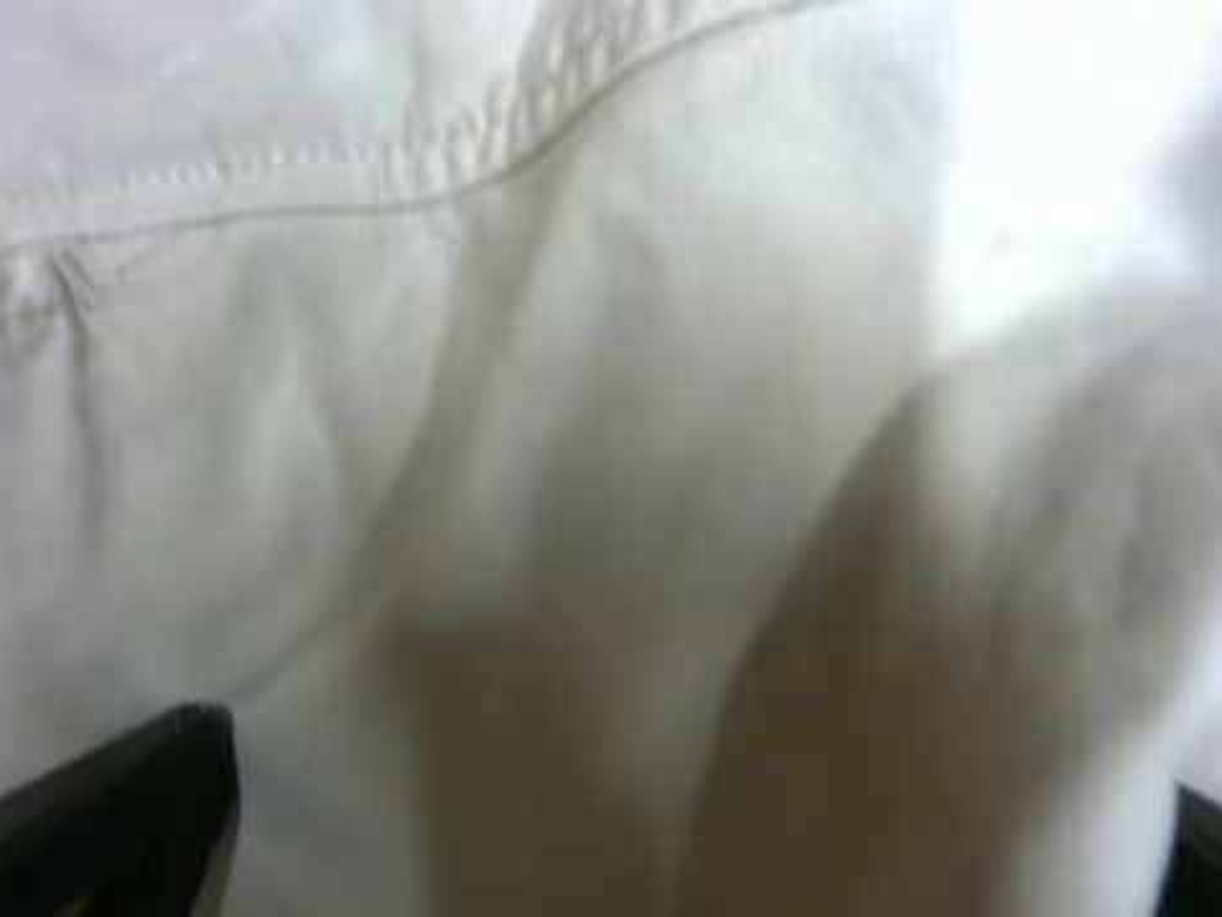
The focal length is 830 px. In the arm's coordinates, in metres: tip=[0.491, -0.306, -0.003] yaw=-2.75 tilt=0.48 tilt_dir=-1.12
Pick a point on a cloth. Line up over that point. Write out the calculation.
Cloth: at (706, 408)
Going straight down, the gripper lands at: (621, 733)
Gap right in the image ≈ 0.011 m
Gap up in the image ≈ 0.041 m
Image right, in the arm's axes = (cos(yaw), sin(yaw)) = (cos(-2.75), sin(-2.75)) = (-0.924, -0.382)
Image up, in the arm's axes = (-sin(yaw), cos(yaw)) = (0.382, -0.924)
Move = gap right * image right + gap up * image up = 0.011 * (-0.924, -0.382) + 0.041 * (0.382, -0.924) = (0.005, -0.042) m
Goal = tip + move = (0.491, -0.306) + (0.005, -0.042) = (0.496, -0.348) m
Distance to move = sqrt(0.005^2 + (-0.042)^2) = 0.042 m
Lined up to begin with (within 0.02 m)? 0.042 >= 0.02, so no
